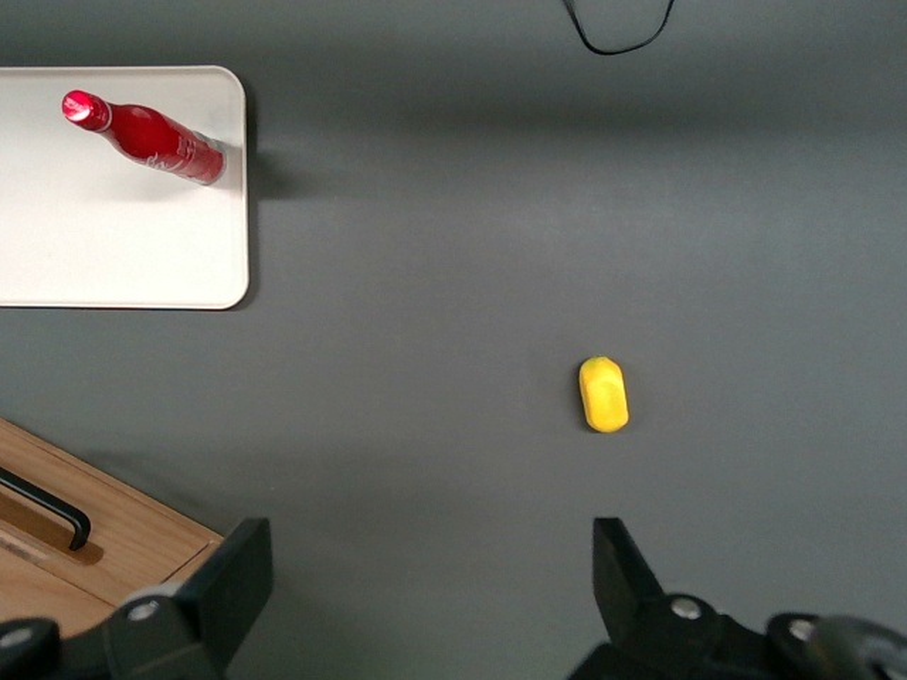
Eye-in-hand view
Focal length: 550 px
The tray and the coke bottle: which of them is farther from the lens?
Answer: tray
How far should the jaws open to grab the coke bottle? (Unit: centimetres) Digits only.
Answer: 5
